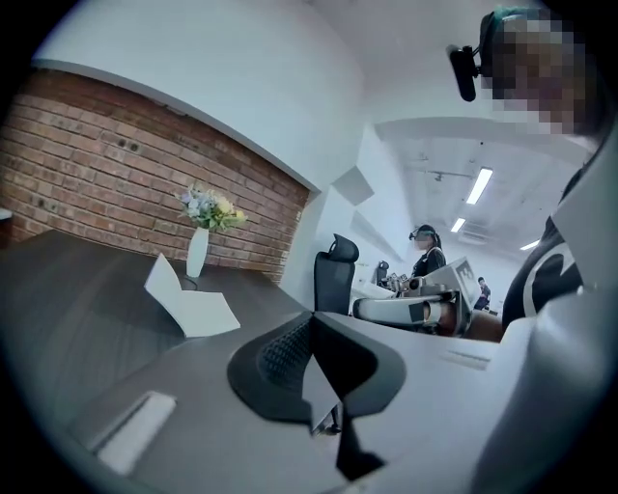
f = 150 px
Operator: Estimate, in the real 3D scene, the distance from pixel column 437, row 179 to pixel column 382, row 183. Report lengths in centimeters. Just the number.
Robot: 162.3
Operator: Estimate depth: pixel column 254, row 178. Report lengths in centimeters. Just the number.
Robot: 77.0
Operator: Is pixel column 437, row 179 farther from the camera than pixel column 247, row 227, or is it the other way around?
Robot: pixel column 437, row 179
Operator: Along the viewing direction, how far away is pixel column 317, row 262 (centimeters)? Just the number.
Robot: 81.9
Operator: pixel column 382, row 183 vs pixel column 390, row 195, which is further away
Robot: pixel column 390, row 195
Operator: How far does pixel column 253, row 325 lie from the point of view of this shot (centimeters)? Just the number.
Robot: 39.3
